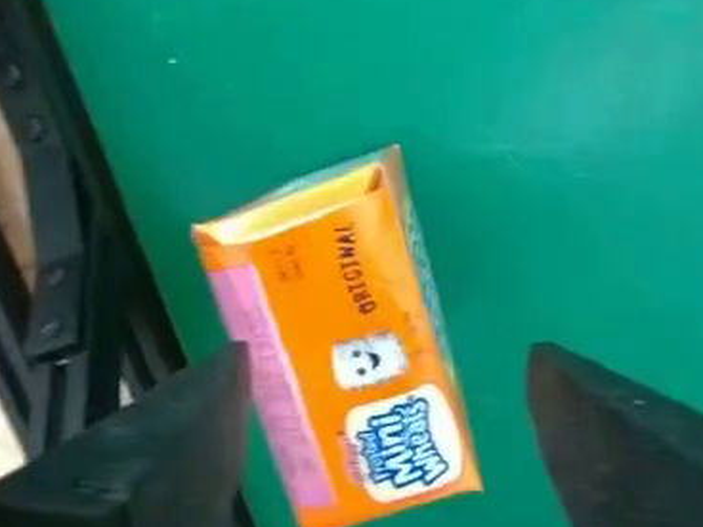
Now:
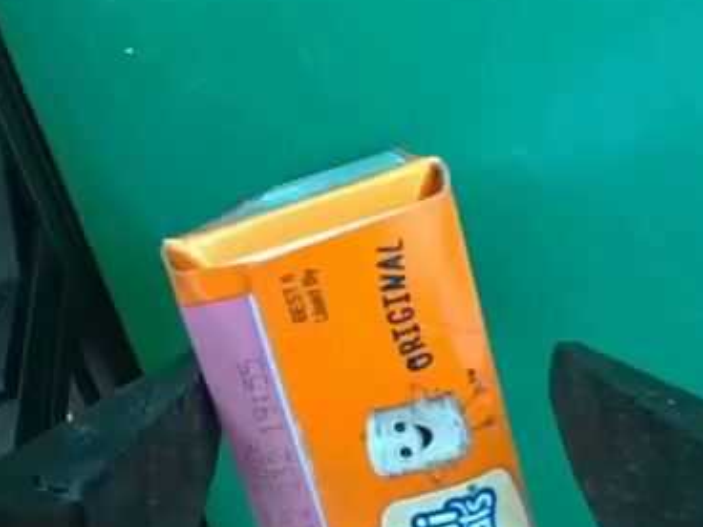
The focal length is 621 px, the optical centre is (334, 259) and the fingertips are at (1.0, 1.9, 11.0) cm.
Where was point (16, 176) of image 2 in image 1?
[77, 167]
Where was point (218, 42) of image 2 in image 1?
[244, 53]
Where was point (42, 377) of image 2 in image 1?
[105, 331]
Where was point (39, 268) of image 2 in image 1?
[95, 244]
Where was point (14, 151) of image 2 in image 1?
[74, 147]
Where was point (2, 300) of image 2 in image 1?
[69, 270]
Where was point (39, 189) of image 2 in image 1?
[92, 179]
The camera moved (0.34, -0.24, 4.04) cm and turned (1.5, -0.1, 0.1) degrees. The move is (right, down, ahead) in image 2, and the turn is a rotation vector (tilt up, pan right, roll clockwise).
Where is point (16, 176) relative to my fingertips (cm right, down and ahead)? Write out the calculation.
In image 1: (77, 167)
Lens distortion: small
With the camera's turn undone = (77, 167) rotated by (-1.5, 0.1, -0.1) degrees = (79, 184)
Parallax in x = 79 - 16 = 63 px
Pixels from centre = 79 - 334 = -255 px
Depth = (focal length × move right - pixels from centre × move ahead) / parallax = (621 × 0.34 - (-255) × 4.04) / 63 = (211.14 - (-1030.2)) / 63 = 1241.34 / 63 = 19.7 cm
Right of the camera = (x - centre x) × depth / focal length = (16 - 334) × 19.7 / 621 = -10.1 cm
Down from the camera = (y - centre y) × depth / focal length = (176 - 259) × 19.7 / 621 = -2.6 cm
From the fingertips = (right, down, depth) - fingertips = (-10.1, -2.6, 19.7) - (1.0, 1.9, 11.0) = (-11.1, -4.5, 8.7) cm
Between the fingers? no
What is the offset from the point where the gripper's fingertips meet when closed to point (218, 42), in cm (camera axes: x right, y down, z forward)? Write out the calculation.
In image 1: (244, 53)
Lens distortion: small
With the camera's turn undone = (244, 53) rotated by (-1.5, 0.1, -0.1) degrees = (246, 71)
Parallax in y = 71 - 42 = 29 px
Pixels from centre = 71 - 259 = -188 px
Depth = (focal length × move down - pixels from centre × move ahead) / parallax = (621 × (-0.24) - (-188) × 4.04) / 29 = (-149.04 - (-759.52)) / 29 = 610.48 / 29 = 21.1 cm
Right of the camera = (x - centre x) × depth / focal length = (218 - 334) × 21.1 / 621 = -3.9 cm
Down from the camera = (y - centre y) × depth / focal length = (42 - 259) × 21.1 / 621 = -7.4 cm
From the fingertips = (right, down, depth) - fingertips = (-3.9, -7.4, 21.1) - (1.0, 1.9, 11.0) = (-4.9, -9.3, 10.1) cm
Between the fingers? no
